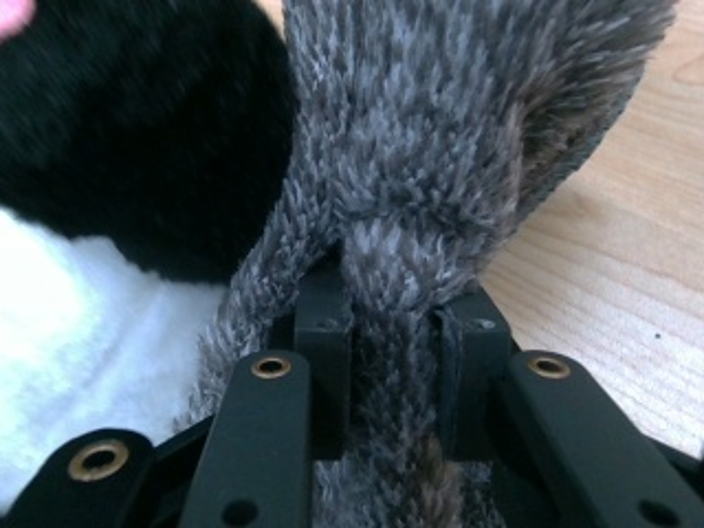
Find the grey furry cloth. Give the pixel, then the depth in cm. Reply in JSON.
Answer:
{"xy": [449, 141], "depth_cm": 7.8}

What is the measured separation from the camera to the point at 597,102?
0.272 ft

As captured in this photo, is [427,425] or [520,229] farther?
[520,229]

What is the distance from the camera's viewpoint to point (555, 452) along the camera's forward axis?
0.179 ft

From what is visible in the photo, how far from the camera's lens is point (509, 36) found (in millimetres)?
71

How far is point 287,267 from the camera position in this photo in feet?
0.306

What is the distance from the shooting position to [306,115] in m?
0.086

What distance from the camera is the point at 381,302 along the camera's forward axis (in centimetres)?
8.3

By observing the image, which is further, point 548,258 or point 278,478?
point 548,258

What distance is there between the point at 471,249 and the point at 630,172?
9.2 centimetres

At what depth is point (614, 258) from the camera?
14.0 centimetres

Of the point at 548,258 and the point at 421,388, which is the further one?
the point at 548,258

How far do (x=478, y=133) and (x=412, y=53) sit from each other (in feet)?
0.053

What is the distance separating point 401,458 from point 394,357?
0.017 m

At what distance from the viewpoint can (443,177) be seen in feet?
0.264

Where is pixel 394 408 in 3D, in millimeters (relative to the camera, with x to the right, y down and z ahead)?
(7, 25, 82)

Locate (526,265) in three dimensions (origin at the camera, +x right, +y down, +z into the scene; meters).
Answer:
(0.054, 0.000, 0.148)

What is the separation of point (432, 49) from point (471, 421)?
2.32 inches
